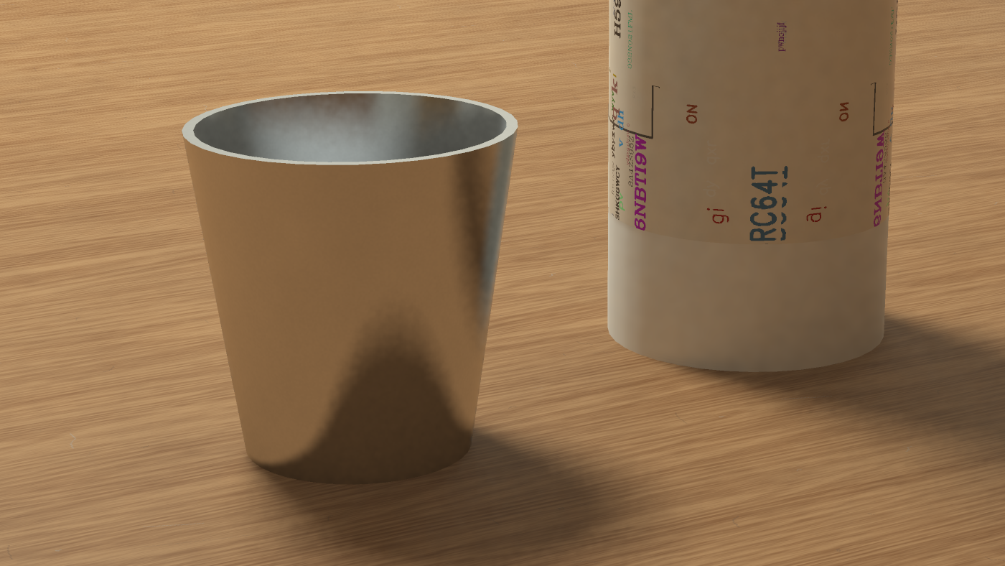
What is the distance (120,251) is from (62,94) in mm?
285

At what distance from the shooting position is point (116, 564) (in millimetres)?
572

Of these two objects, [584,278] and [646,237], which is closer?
[646,237]

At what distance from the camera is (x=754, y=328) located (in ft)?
2.311

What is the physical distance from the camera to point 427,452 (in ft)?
2.051

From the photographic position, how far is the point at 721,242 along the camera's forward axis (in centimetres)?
69.8

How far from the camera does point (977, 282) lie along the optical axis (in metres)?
0.798

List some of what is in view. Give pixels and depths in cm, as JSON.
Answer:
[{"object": "cup", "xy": [353, 273], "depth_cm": 59.6}]

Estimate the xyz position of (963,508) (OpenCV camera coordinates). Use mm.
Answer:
(119, 58, 602)

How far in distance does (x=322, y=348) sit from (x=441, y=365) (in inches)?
1.29

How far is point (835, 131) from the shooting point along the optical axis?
693 millimetres

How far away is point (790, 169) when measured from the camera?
691 millimetres

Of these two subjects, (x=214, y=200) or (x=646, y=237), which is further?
(x=646, y=237)

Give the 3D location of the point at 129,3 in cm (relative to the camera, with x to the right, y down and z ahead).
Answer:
(-21.5, -16.1, 134.9)

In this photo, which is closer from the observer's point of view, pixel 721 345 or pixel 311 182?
pixel 311 182

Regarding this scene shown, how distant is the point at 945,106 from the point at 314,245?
1.775 ft

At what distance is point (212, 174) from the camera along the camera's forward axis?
1.973ft

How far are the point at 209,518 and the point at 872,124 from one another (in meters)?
0.239
